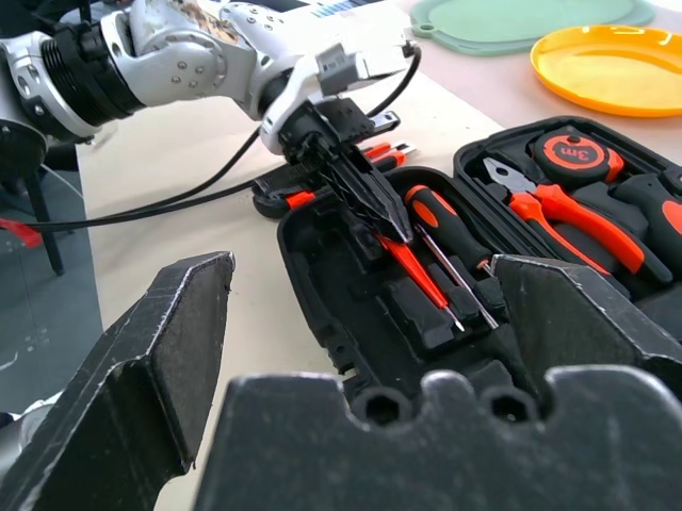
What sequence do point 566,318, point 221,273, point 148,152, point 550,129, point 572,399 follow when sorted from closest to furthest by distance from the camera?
point 572,399 < point 566,318 < point 221,273 < point 550,129 < point 148,152

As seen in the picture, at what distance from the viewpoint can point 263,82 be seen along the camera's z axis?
286mm

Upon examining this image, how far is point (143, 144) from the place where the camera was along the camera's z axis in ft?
1.43

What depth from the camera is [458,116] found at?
0.43 metres

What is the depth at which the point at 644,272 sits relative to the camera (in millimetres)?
256

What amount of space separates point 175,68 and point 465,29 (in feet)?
1.46

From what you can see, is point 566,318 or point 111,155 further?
point 111,155

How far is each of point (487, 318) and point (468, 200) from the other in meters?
0.09

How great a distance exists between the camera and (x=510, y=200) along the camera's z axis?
306 mm

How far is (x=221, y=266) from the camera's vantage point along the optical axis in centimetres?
9.5

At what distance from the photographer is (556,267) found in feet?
0.25

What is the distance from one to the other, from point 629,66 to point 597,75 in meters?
0.04

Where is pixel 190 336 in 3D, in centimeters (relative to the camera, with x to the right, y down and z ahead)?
(-2.5, 1.4, 7.2)

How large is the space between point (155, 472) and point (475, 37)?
2.001 ft

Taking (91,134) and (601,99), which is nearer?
(91,134)

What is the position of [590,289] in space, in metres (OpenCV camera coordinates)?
(0.043, 0.006, 0.070)

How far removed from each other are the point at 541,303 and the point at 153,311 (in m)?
0.07

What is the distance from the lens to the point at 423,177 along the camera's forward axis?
32.8 cm

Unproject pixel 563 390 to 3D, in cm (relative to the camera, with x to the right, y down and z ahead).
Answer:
(2.7, 1.6, 4.9)

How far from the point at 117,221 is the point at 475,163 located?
0.30 m

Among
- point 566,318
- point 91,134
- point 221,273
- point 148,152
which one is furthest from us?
point 148,152

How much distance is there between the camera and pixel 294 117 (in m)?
0.27

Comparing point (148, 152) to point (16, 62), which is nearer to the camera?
point (16, 62)
